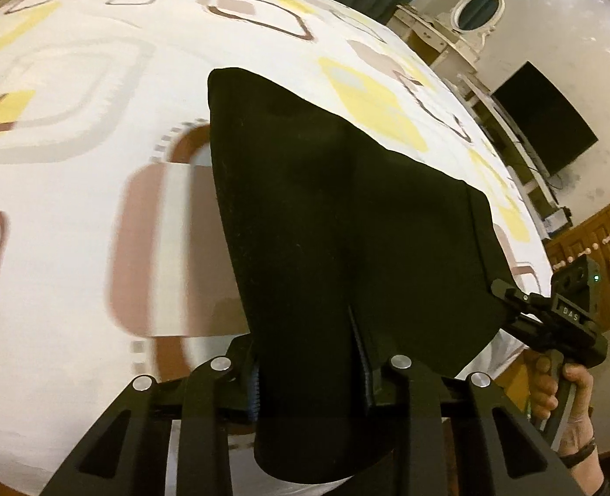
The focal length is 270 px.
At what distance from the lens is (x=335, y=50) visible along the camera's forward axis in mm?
451

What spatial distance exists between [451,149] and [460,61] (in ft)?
7.090

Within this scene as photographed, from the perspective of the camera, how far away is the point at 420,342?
6.12 inches

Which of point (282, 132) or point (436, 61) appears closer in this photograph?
point (282, 132)

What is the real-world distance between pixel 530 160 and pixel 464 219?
5.688ft

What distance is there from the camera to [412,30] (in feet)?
6.159

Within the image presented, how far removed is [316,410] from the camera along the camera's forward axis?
3.31 inches

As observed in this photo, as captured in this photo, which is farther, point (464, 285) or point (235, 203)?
point (464, 285)

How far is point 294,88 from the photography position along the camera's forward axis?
0.293 meters

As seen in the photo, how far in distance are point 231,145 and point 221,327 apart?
0.099m

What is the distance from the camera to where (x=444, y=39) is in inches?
62.15

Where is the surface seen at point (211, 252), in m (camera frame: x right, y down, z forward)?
(-0.057, 0.003, 0.158)

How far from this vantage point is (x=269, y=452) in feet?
0.260

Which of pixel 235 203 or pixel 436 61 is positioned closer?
pixel 235 203

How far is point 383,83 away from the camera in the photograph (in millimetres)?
469

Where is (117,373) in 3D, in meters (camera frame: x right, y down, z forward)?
(-0.097, 0.065, 0.101)

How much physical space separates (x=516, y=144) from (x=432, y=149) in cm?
157.5
